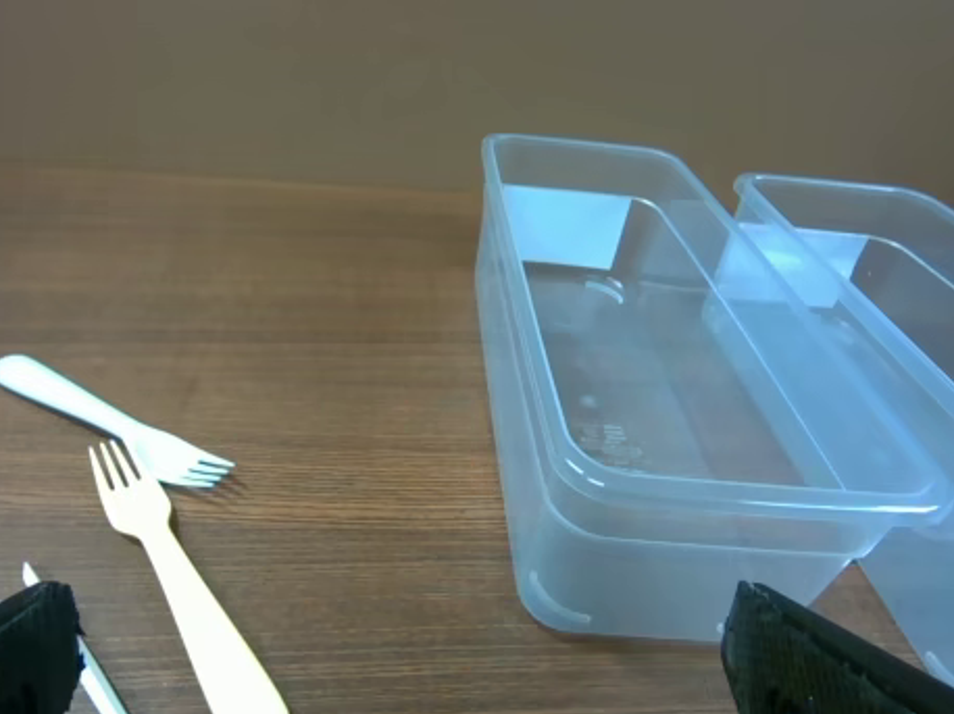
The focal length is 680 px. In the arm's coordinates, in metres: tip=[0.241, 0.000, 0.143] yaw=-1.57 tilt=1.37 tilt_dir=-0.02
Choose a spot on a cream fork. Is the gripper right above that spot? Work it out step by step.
Cream fork: pixel (240, 690)
Spot straight below the gripper: below the image
Error right in the image ≈ -0.043 m
Error up in the image ≈ 0.066 m
Image right, in the arm's axes = (cos(yaw), sin(yaw)) = (cos(-1.57), sin(-1.57)) = (0.001, -1.000)
Image up, in the arm's axes = (-sin(yaw), cos(yaw)) = (1.000, 0.001)
Move = error right * image right + error up * image up = -0.043 * (0.001, -1.000) + 0.066 * (1.000, 0.001) = (0.066, 0.043) m
New position = tip + move = (0.241, 0.000) + (0.066, 0.043) = (0.307, 0.043) m
Distance to move = sqrt(0.066^2 + 0.043^2) = 0.079 m
Lined up (within 0.02 m)? 0.079 >= 0.02, so no
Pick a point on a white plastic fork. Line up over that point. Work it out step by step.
White plastic fork: pixel (184, 467)
Spot straight below the gripper: below the image
Error right in the image ≈ -0.090 m
Error up in the image ≈ 0.170 m
Image right, in the arm's axes = (cos(yaw), sin(yaw)) = (cos(-1.57), sin(-1.57)) = (0.001, -1.000)
Image up, in the arm's axes = (-sin(yaw), cos(yaw)) = (1.000, 0.001)
Move = error right * image right + error up * image up = -0.090 * (0.001, -1.000) + 0.170 * (1.000, 0.001) = (0.170, 0.090) m
New position = tip + move = (0.241, 0.000) + (0.170, 0.090) = (0.411, 0.090) m
Distance to move = sqrt(0.170^2 + 0.090^2) = 0.192 m
Lined up already (within 0.02 m)? 0.192 >= 0.02, so no
